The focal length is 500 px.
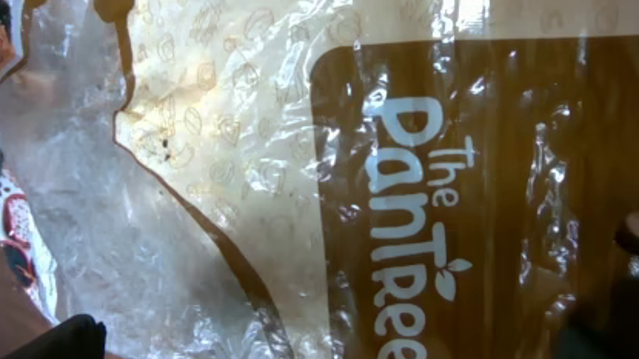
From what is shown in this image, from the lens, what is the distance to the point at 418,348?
0.103 metres

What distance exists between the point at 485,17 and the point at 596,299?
0.056 m

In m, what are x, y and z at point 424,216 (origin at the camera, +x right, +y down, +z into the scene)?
(0.020, 0.007, 0.094)

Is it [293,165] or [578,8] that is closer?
[578,8]

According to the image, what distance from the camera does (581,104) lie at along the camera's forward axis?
8.3 cm

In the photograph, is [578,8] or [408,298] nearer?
[578,8]

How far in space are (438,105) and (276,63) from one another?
3.3 centimetres

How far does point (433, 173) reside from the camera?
9.2 cm

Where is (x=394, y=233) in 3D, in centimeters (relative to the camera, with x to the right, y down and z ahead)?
(1.5, 1.0, 9.7)

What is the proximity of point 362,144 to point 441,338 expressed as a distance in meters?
0.043

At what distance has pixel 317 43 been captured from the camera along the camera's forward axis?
0.309 ft

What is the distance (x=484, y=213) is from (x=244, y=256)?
51mm

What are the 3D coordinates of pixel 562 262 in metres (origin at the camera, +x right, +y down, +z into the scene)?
(0.046, 0.016, 0.092)

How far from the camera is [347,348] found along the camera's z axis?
4.17 inches

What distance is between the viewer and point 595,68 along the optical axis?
80 mm

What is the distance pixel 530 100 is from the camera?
3.34 inches

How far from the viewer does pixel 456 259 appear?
0.096 meters

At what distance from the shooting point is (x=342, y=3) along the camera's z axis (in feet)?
0.300

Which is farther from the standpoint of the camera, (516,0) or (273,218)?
(273,218)

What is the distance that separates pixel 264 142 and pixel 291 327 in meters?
0.040
